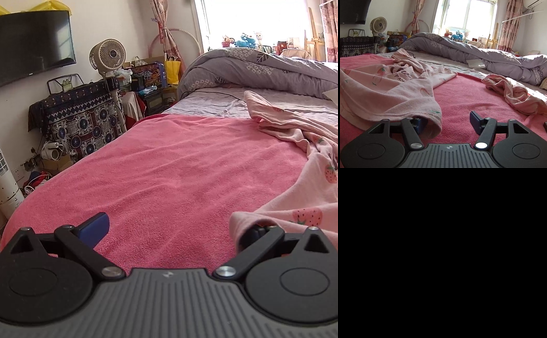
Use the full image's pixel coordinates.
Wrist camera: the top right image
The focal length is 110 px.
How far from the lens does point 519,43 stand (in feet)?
6.63

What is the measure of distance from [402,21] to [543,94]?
301.3cm

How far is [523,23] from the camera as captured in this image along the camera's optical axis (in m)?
1.87

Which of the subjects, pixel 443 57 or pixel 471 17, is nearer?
pixel 443 57

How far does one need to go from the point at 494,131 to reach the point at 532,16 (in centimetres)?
284.3

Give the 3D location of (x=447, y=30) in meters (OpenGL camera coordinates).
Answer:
(0.107, 1.529, -2.951)

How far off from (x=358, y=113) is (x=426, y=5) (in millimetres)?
2971

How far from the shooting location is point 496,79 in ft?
1.58

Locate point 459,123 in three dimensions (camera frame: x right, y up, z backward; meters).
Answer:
(0.027, -0.069, -0.185)

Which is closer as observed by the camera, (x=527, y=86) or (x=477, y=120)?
(x=477, y=120)

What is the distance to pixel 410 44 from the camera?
3.738ft

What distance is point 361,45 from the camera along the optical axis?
121.3cm

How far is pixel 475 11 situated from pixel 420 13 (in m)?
1.59

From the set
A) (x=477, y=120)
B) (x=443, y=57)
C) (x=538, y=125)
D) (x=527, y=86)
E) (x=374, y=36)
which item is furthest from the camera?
(x=374, y=36)

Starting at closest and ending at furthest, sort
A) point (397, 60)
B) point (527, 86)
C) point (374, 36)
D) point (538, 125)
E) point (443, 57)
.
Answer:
point (538, 125)
point (397, 60)
point (527, 86)
point (443, 57)
point (374, 36)

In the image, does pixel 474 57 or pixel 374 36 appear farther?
pixel 374 36

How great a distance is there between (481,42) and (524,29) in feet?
3.88

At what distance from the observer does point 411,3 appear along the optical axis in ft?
7.49

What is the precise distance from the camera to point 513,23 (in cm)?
176.1

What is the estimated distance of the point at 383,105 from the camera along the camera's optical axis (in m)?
0.14

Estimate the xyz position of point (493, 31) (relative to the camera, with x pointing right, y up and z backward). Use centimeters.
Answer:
(112.3, 121.6, -214.7)

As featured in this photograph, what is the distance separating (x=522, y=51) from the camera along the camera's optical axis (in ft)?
6.50

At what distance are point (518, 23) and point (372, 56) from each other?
265.7cm
